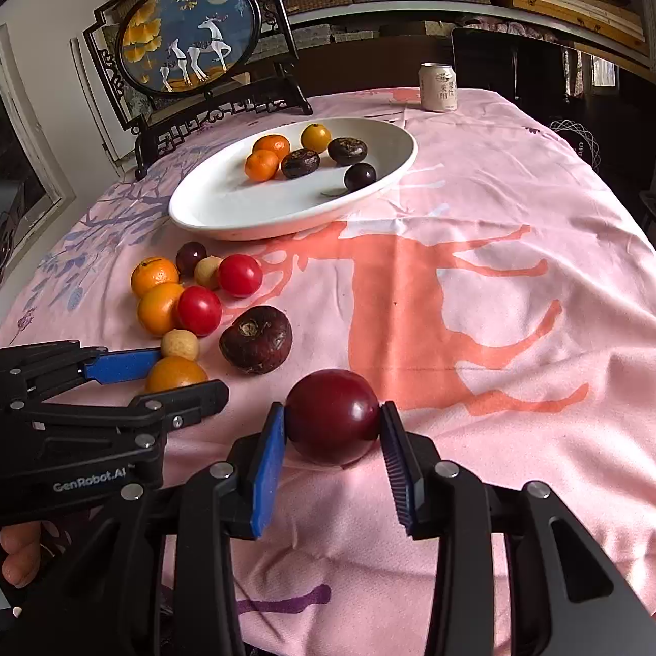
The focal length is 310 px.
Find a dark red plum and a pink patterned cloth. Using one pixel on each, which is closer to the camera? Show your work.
Dark red plum: pixel (331, 414), depth ≈ 11.1 cm
Pink patterned cloth: pixel (518, 330), depth ≈ 15.2 cm
Depths: 11.1 < 15.2
Answer: dark red plum
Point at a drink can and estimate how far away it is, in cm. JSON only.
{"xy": [437, 87], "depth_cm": 37.8}
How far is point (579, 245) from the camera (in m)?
0.178
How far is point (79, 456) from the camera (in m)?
0.066
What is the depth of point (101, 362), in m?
0.141
